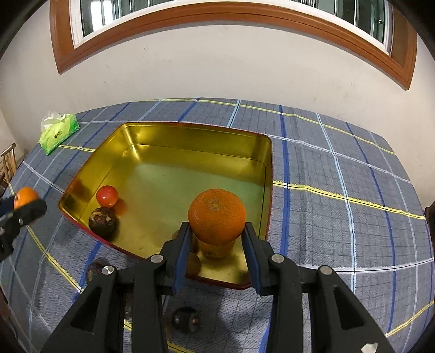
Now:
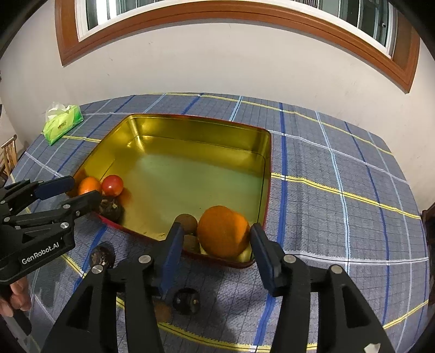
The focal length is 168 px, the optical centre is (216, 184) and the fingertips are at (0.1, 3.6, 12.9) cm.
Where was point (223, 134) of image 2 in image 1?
[221, 141]
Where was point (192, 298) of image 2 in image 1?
[191, 318]
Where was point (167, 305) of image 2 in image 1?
[166, 323]
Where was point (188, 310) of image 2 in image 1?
[187, 329]
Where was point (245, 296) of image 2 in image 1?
[247, 314]
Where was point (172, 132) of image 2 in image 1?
[168, 140]
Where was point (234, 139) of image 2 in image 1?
[233, 147]
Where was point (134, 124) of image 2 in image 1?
[129, 133]
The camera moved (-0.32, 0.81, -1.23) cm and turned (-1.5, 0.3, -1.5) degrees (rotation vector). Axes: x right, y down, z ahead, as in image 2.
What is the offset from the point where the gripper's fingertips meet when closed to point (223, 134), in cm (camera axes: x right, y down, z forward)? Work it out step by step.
Match in image 1: (221, 141)
Lens distortion: small
Without the rotation = (221, 141) rotated by (1.5, -0.3, 1.5) degrees = (221, 136)
Parallax in x = 221 − 223 = -2 px, too small to triangulate
Depth by eye ≈ 23.8 cm
Right of the camera ≈ 1.0 cm
Down from the camera ≈ -7.4 cm
From the fingertips = (right, down, depth) − fingertips = (1.0, -7.4, 23.8) − (0.1, 3.6, 12.9) = (0.9, -11.0, 10.9) cm
Would the fingertips close on that exact spot? no
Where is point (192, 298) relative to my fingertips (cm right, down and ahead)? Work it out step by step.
Match in image 1: (191, 318)
Lens distortion: too large to triangulate
Depth by eye ≈ 11.8 cm
Right of the camera ≈ -2.1 cm
Down from the camera ≈ 9.8 cm
From the fingertips = (right, down, depth) − fingertips = (-2.1, 9.8, 11.8) − (0.1, 3.6, 12.9) = (-2.2, 6.2, -1.1) cm
Would the fingertips close on that exact spot? no
